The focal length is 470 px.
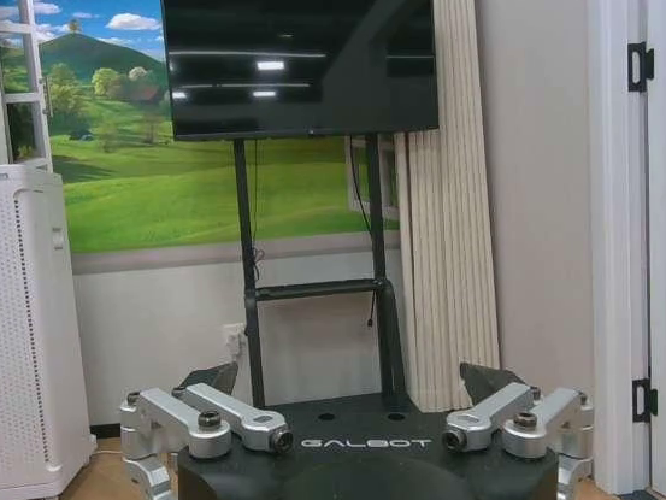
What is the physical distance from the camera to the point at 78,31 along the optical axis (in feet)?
5.779

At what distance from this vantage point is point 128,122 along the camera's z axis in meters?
1.804

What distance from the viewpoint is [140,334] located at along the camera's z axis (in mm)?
1868

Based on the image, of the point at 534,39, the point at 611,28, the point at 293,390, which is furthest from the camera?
the point at 293,390

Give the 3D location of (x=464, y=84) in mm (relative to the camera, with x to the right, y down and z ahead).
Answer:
(496, -622, 1805)

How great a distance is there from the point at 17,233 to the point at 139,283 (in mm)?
577

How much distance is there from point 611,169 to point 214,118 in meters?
1.210

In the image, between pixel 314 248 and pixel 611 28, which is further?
pixel 314 248

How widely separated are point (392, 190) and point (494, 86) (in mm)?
541

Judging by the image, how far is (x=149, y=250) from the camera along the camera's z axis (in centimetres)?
184.8

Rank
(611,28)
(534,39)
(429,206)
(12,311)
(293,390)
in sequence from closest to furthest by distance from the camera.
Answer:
(611,28), (12,311), (534,39), (429,206), (293,390)

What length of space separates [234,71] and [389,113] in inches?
21.80

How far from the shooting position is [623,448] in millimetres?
1332

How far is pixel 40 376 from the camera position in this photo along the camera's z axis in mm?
1357

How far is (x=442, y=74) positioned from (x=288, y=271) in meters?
0.964

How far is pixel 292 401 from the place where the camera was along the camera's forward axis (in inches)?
77.26

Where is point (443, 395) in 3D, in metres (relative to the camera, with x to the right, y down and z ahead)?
(0.446, 0.588, 1.886)

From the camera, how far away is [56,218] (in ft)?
4.938

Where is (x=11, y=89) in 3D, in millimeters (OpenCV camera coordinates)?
(-1192, -595, 1746)

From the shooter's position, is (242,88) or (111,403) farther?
(111,403)

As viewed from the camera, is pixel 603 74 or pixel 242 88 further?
pixel 242 88

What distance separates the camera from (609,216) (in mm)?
1274

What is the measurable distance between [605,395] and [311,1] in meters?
1.548
